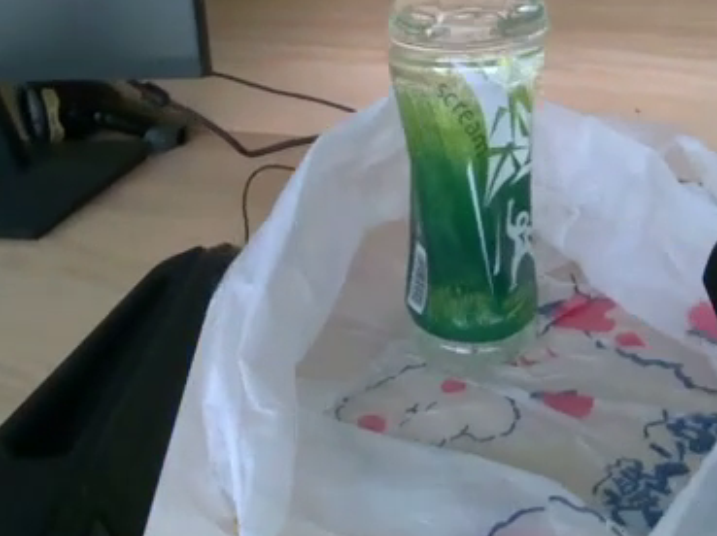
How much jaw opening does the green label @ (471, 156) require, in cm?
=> approx. 5.2 cm
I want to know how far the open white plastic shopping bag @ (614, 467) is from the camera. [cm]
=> approx. 26.8 cm
